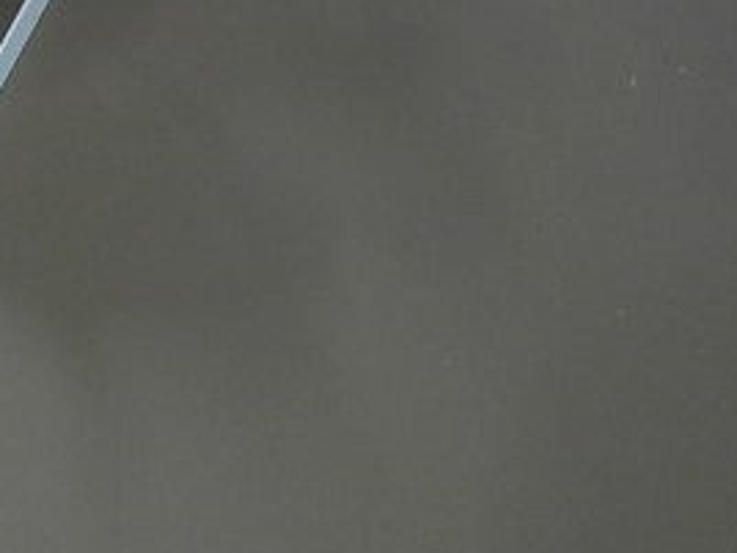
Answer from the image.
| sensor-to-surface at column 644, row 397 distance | 39 cm. |
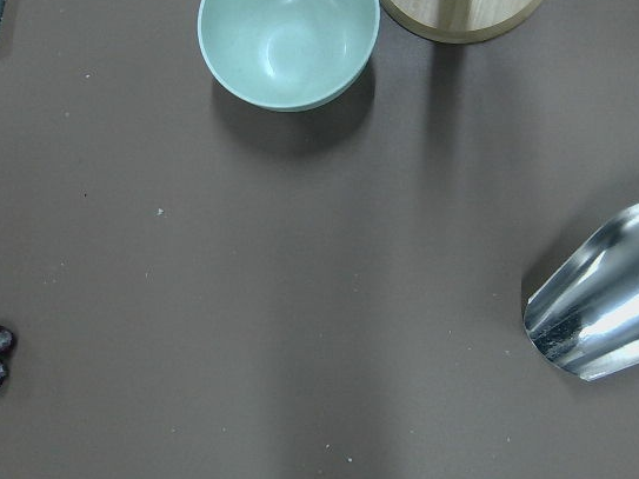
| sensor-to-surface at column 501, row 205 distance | 41 cm. |
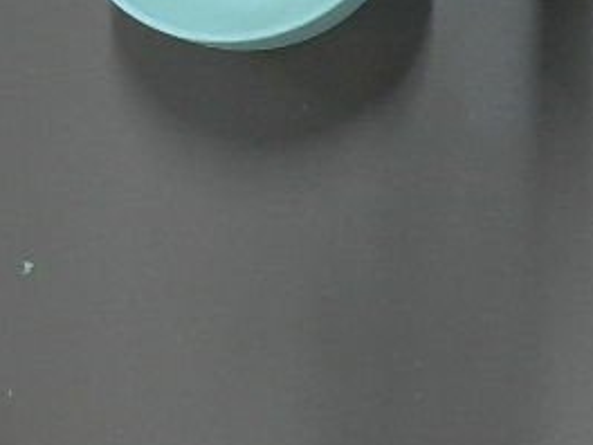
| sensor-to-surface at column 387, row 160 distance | 42 cm. |
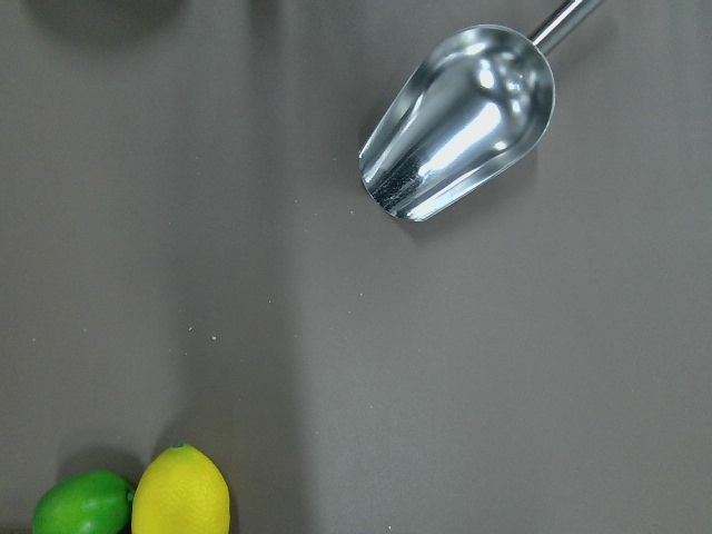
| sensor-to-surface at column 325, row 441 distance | 39 cm. |
